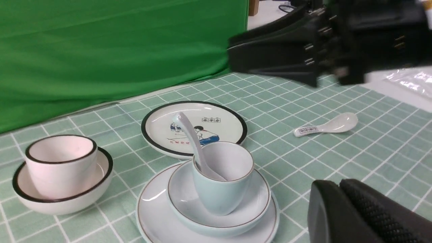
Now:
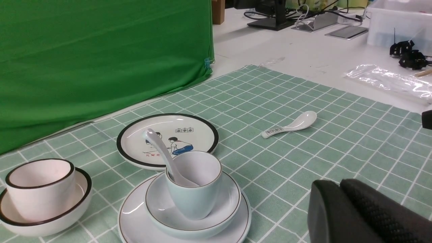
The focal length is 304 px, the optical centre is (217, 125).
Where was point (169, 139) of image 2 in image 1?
[195, 127]
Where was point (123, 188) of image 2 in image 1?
[144, 173]
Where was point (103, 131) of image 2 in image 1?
[128, 113]
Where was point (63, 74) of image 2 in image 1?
[92, 50]
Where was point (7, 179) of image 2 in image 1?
[27, 151]
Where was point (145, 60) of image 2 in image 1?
[176, 44]
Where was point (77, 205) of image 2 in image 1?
[96, 186]
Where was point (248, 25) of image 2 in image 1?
[282, 17]
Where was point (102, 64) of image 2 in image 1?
[132, 44]
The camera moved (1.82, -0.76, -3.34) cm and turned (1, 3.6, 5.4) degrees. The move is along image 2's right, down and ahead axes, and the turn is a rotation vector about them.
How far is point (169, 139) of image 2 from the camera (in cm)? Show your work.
Same point in image 1: (195, 127)
Lens distortion: small
Corrected for the turn = (195, 127) rotated by (-1, -3.6, -5.4) degrees = (176, 135)
Parallax in x = 176 − 169 = 7 px, too small to triangulate
Estimated depth ≈ 60.7 cm
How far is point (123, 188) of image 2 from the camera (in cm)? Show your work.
Same point in image 1: (144, 173)
Lens distortion: small
Corrected for the turn = (144, 173) rotated by (-1, -3.6, -5.4) degrees = (128, 187)
Parallax in x = 128 − 123 = 5 px, too small to triangulate
Estimated depth ≈ 48.9 cm
